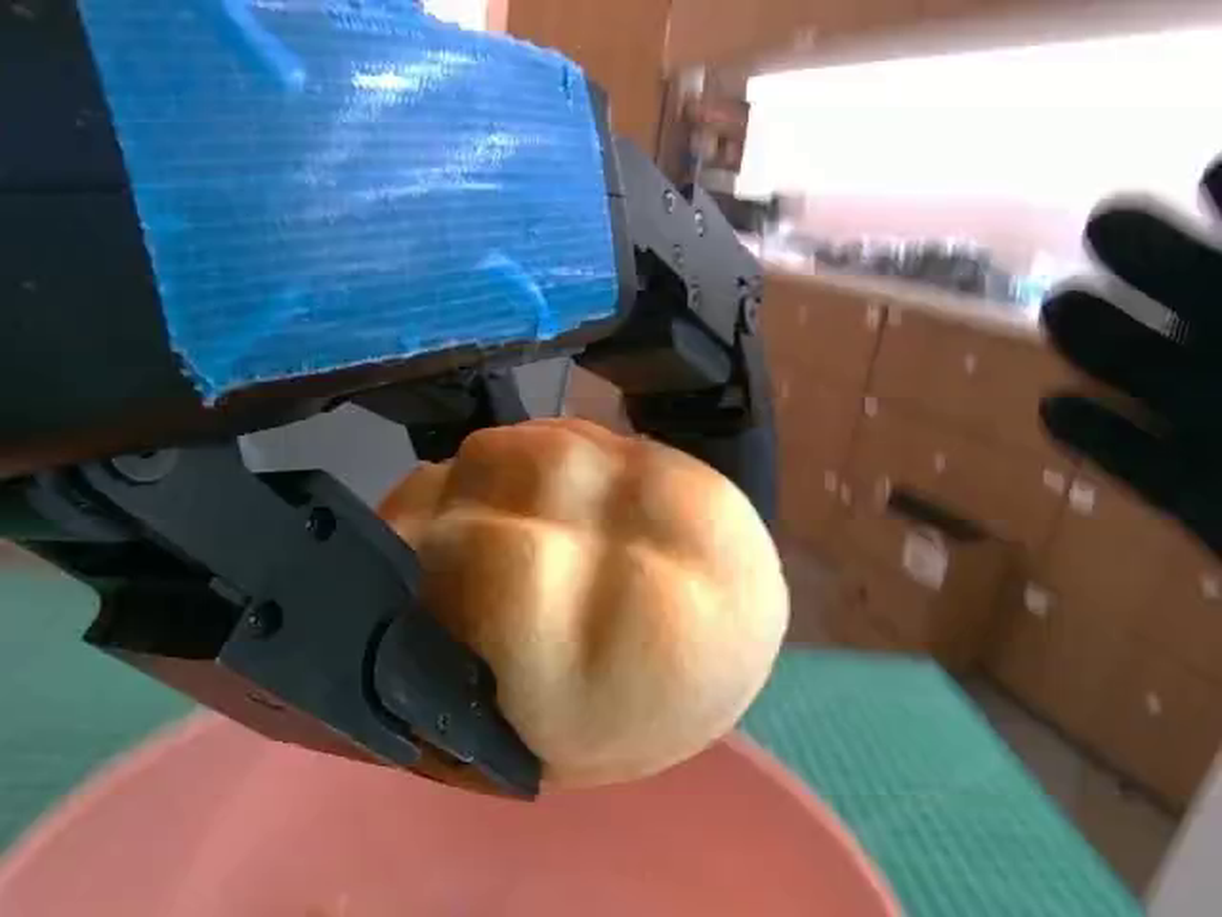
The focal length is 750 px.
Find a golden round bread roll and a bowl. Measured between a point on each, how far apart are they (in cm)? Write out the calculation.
Golden round bread roll: pixel (596, 562), depth ≈ 10.9 cm
Bowl: pixel (214, 822), depth ≈ 19.7 cm
Gap in the image plane ≈ 13.1 cm
Depth gap = 19.7 - 10.9 = 8.8 cm
Distance = √(gap in the image plane² + depth gap²) = √(13.1² + 8.8²) = 15.8 cm
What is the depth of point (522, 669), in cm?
10.2
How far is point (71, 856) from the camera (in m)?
0.155
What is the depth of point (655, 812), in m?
0.250
